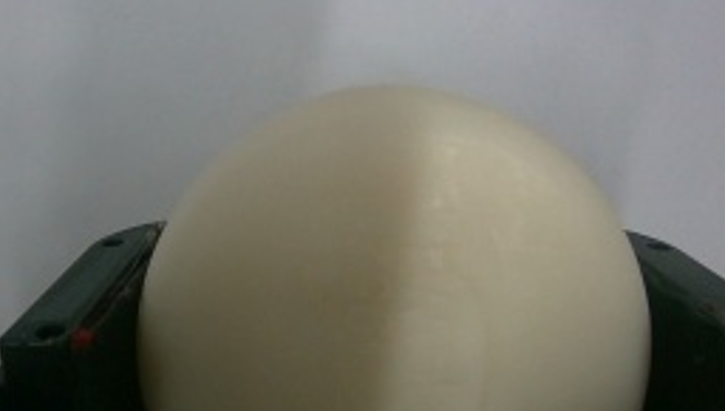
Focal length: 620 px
Guess how far the surface at (522, 77) is from the lens. Give it in centimeters. No need to be exact.
12 centimetres

Depth of the surface at (468, 55) from the viewer in centimeters? No need to be exact.
12 centimetres

distance camera the surface at (426, 140)
Give it in centimeters. No need to be exact.
6 centimetres

How much distance separates the camera from the surface at (363, 100) in centimeters? No need to be exact.
7 centimetres

Give me the range from the camera to the surface at (202, 395). Give it in centimeters. No need to be exact.
7 centimetres

How far is the surface at (236, 41) from where the picture was taken in centimeters? No need to be exact.
12 centimetres

